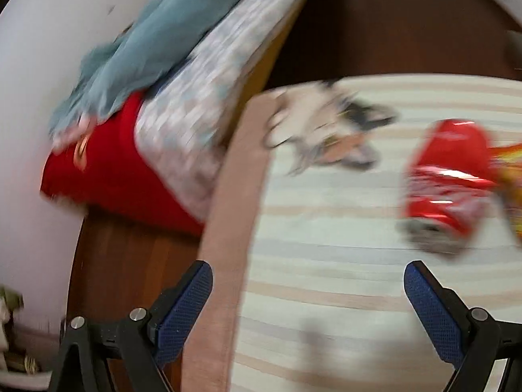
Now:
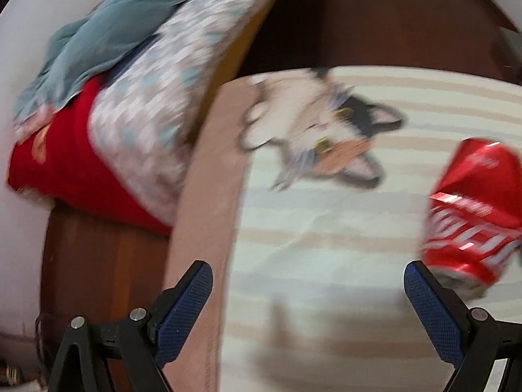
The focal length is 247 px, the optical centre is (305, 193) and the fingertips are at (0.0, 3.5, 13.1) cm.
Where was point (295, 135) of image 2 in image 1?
[308, 133]
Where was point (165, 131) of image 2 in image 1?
[203, 136]
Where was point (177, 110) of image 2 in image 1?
[213, 119]
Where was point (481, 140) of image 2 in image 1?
[454, 120]
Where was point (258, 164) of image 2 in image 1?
[278, 157]
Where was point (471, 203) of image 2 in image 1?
[442, 169]
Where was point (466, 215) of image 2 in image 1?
[438, 179]
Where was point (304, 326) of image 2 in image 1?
[311, 295]
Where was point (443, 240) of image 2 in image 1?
[419, 198]
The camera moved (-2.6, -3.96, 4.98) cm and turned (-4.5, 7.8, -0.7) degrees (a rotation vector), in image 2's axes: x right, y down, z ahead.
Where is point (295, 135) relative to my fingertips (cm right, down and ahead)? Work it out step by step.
In image 1: (308, 133)
Lens distortion: small
Corrected for the turn = (308, 133) rotated by (4.5, -7.8, 0.7) degrees = (275, 111)
Disparity in y = 111 - 135 = -24 px
Pixels from centre = 111 - 193 = -82 px
Depth = (focal length · move down - pixels from centre · move ahead) / disparity = (247 · (-3.96) - (-82) · 4.98) / (-24) = (-978.12 - (-408.36)) / (-24) = -569.76 / (-24) = 23.7 cm
Right of the camera = (x - centre x) · depth / focal length = (295 - 305) · 23.7 / 247 = -1.0 cm
Down from the camera = (y - centre y) · depth / focal length = (135 - 193) · 23.7 / 247 = -5.6 cm
From the fingertips = (right, down, depth) - fingertips = (-1.0, -5.6, 23.7) - (0.0, 3.5, 13.1) = (-1.0, -9.1, 10.6) cm
Is that point where the fingertips would close? no
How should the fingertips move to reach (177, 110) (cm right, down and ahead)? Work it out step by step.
In image 1: (213, 119)
Lens distortion: too large to triangulate
Depth by eye ≈ 28.2 cm
Right of the camera ≈ -16.8 cm
Down from the camera ≈ -10.9 cm
From the fingertips = (right, down, depth) - fingertips = (-16.8, -10.9, 28.2) - (0.0, 3.5, 13.1) = (-16.8, -14.4, 15.1) cm
Is that point where the fingertips would close? no
